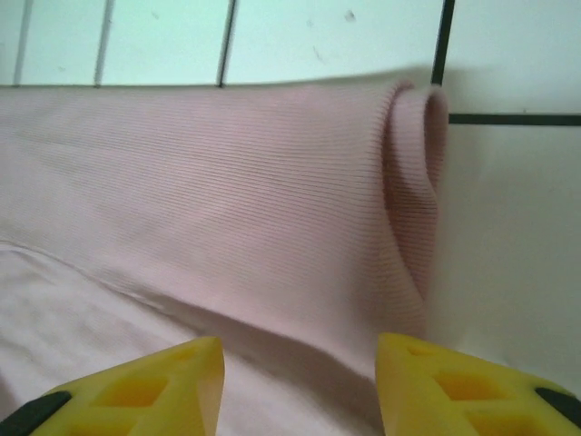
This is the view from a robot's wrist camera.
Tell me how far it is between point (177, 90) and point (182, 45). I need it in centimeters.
Around 2.4 cm.
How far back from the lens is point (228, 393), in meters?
Around 0.159 m.
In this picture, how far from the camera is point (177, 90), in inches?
Around 7.4 in.
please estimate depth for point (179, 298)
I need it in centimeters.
Around 17.6 cm.
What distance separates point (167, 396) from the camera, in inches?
Around 2.5 in.
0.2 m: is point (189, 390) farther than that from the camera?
No.
